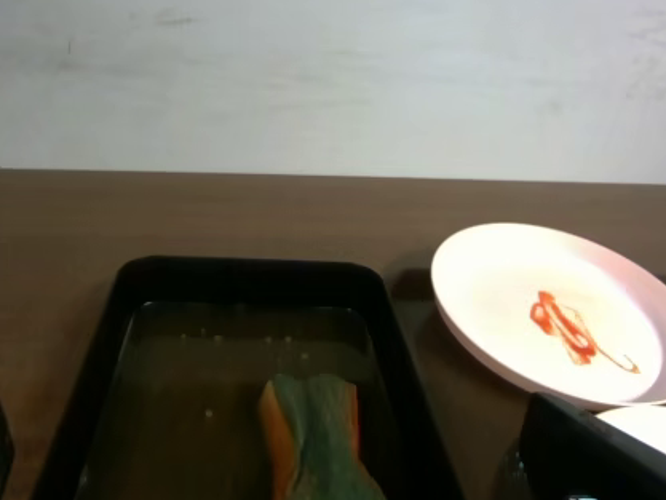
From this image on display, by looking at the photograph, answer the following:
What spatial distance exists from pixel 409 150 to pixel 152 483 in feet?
1.596

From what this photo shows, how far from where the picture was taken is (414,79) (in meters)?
0.595

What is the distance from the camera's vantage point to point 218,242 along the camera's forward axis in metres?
0.473

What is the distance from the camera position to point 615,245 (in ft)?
1.833

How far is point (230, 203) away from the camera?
0.544m

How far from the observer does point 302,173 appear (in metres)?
0.628

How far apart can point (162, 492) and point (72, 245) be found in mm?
267

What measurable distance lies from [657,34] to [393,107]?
1.002ft

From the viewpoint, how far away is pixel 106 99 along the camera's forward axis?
0.540m

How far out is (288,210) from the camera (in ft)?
1.785

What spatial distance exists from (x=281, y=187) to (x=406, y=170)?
162 mm

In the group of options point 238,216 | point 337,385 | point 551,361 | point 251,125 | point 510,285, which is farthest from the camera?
point 251,125

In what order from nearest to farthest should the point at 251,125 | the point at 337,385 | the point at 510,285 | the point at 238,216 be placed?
the point at 337,385, the point at 510,285, the point at 238,216, the point at 251,125

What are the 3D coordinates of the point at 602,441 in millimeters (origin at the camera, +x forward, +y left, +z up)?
(80, -38, -28)

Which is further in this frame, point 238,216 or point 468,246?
point 238,216

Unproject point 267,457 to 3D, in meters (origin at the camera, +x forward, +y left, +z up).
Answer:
(0.281, 0.036, -0.113)

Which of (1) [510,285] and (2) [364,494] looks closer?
(2) [364,494]

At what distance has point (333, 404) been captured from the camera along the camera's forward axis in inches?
11.20

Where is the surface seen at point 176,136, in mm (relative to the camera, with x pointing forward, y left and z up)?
(576, 180, 130)

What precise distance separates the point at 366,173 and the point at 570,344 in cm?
32.5

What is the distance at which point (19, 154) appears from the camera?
55.1cm

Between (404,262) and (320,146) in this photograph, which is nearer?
(404,262)

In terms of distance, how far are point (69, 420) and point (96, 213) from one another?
30.2cm
